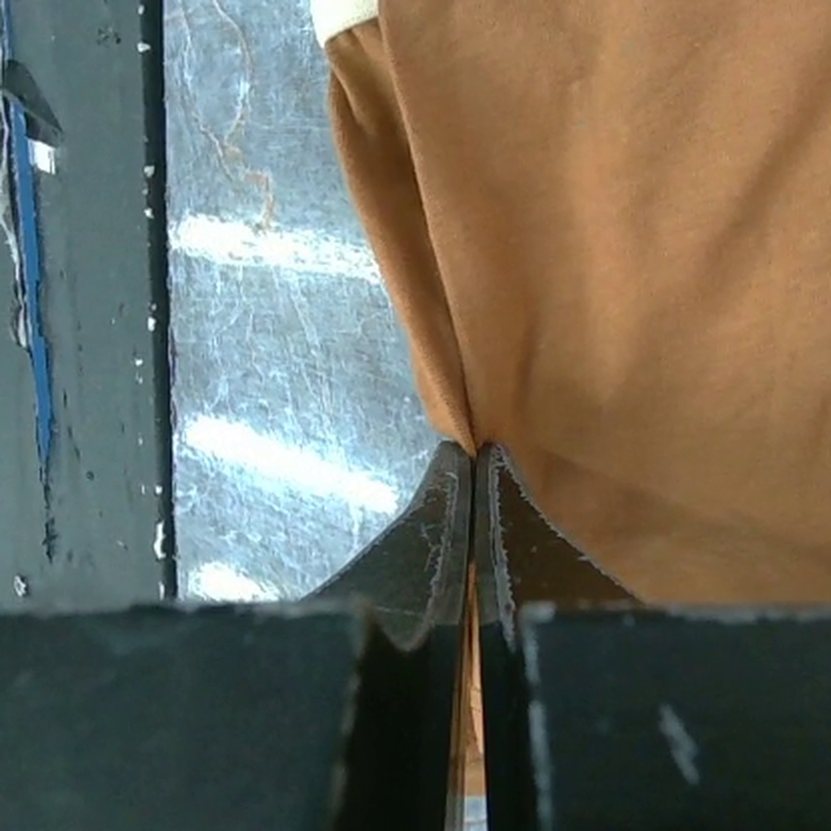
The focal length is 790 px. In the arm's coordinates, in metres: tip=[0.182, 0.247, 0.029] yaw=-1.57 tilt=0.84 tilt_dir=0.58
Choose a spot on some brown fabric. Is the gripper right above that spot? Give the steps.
Brown fabric: pixel (741, 175)
Where the gripper would land: (529, 443)
Gap right in the picture ~ 0.043 m
Gap up in the picture ~ 0.055 m
Picture right, in the arm's axes = (cos(yaw), sin(yaw)) = (cos(-1.57), sin(-1.57)) = (0.001, -1.000)
Picture up, in the arm's axes = (-sin(yaw), cos(yaw)) = (1.000, 0.001)
Move = gap right * picture right + gap up * picture up = 0.043 * (0.001, -1.000) + 0.055 * (1.000, 0.001) = (0.055, -0.043) m
New position = tip + move = (0.182, 0.247) + (0.055, -0.043) = (0.237, 0.204) m
Distance to move = sqrt(0.055**2 + (-0.043)**2) = 0.070 m
Lined up (within 0.02 m)? 0.070 >= 0.02, so no
